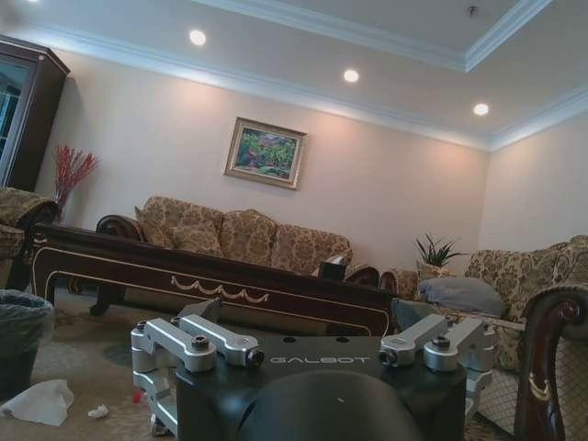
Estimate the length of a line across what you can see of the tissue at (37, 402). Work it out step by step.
True span ≈ 10.7 cm
Endpoints: (37, 383), (37, 423)
Apparent span = 423 - 383 = 40 px
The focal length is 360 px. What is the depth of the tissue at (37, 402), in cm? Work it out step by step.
Depth = focal length · true span / apparent span = 360 · 10.7 / 40 = 96.3 cm
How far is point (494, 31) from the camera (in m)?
2.631
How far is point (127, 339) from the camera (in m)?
1.756
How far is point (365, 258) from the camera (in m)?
3.582
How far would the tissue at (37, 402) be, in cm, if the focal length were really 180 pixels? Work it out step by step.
Depth = focal length · true span / apparent span = 180 · 10.7 / 40 = 48.1 cm
